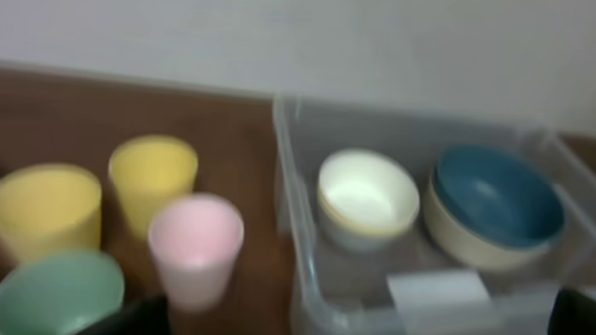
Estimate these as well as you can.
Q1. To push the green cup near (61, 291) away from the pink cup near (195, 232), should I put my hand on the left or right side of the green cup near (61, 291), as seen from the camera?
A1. Right.

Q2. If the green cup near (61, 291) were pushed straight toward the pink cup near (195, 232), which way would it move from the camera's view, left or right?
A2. Right.

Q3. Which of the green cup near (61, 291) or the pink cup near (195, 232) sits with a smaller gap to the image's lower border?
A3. The green cup.

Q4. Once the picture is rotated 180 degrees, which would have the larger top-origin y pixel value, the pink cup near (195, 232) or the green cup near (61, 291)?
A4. The pink cup.

